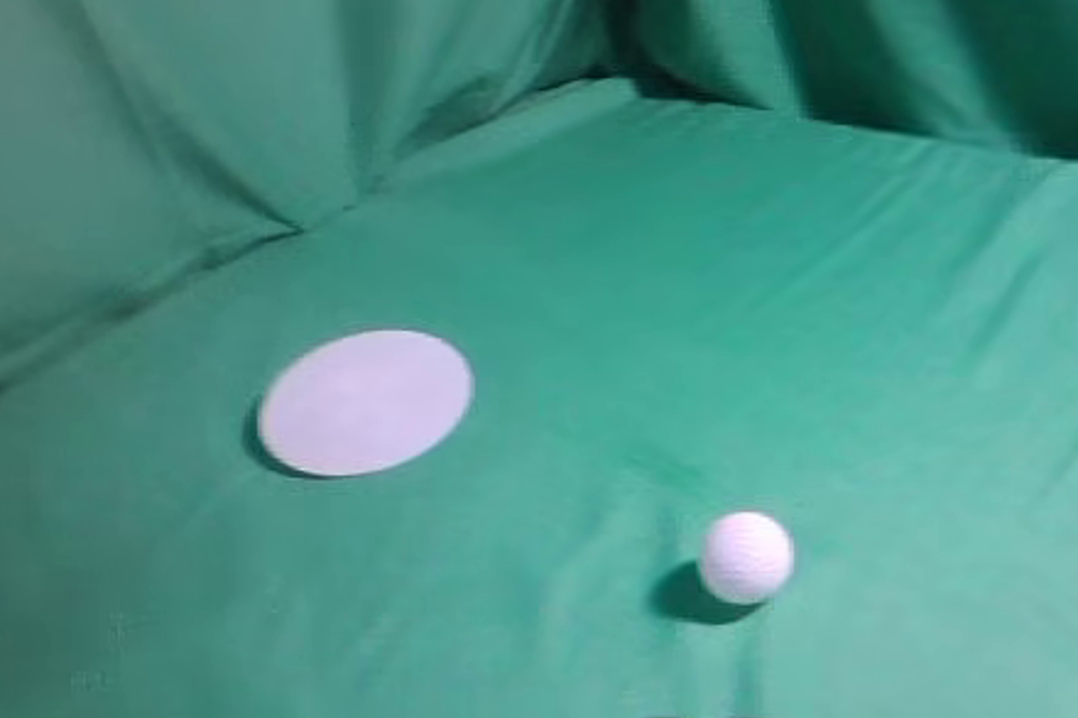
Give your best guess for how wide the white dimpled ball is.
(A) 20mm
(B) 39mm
(B)
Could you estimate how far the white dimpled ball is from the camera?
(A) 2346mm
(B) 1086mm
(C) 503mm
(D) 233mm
(C)
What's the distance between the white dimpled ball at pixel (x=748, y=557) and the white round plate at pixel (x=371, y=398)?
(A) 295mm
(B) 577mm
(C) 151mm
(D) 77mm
(A)
